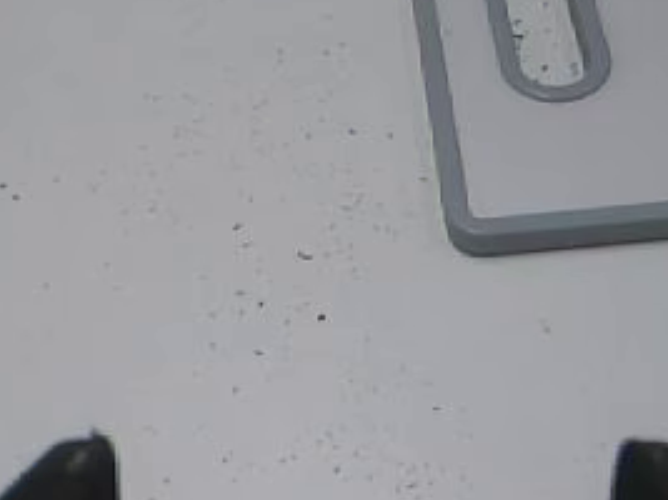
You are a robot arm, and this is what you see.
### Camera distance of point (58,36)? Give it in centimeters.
48.3cm, roughly.

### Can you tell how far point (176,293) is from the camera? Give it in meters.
Somewhere near 0.406m.

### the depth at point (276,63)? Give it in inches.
Close to 18.3in.

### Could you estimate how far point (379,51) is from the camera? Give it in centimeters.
Approximately 46.5cm.

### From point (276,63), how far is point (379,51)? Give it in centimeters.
Just about 3.9cm.

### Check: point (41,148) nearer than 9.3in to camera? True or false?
False

